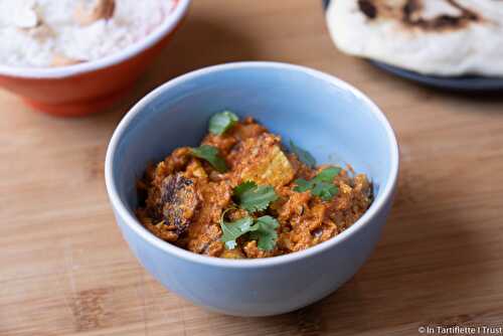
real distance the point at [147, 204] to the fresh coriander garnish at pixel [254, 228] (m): 0.067
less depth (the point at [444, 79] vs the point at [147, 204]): point at [147, 204]
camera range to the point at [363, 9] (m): 0.624
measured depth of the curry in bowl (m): 0.468
